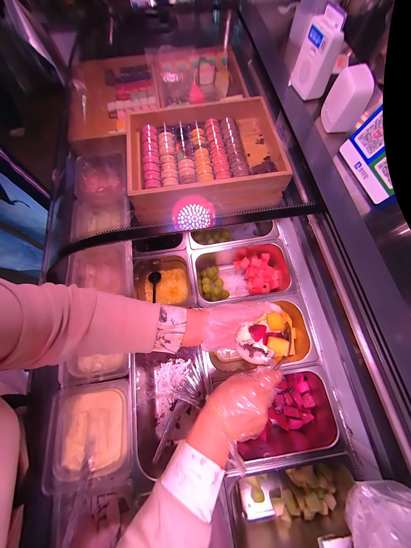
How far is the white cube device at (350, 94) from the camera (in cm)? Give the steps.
Edges: (365, 64), (329, 133)
Real size ~ 17.0 cm
Size in pixels = sqrt((365 - 329)**2 + (133 - 64)**2) = 78 px
Focal length ~ 190 px
Distance = focal length * real size / size in pixels = 190 * 17.0 / 78 = 41.4 cm
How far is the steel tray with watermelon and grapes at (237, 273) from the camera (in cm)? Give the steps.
Edges: (196, 281), (286, 264)
Real size ~ 27.2 cm
Size in pixels = sqrt((286 - 196)**2 + (281 - 264)**2) = 92 px
Distance = focal length * real size / size in pixels = 190 * 27.2 / 92 = 56.2 cm
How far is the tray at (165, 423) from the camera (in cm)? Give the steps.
Edges: (149, 354), (156, 479)
Real size ~ 30.1 cm
Size in pixels = sqrt((156 - 149)**2 + (479 - 354)**2) = 125 px
Distance = focal length * real size / size in pixels = 190 * 30.1 / 125 = 45.8 cm
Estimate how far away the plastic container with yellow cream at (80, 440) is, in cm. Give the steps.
Edges: (87, 384), (87, 493)
Real size ~ 24.1 cm
Size in pixels = 493 - 384 = 109 px
Distance = focal length * real size / size in pixels = 190 * 24.1 / 109 = 42.0 cm
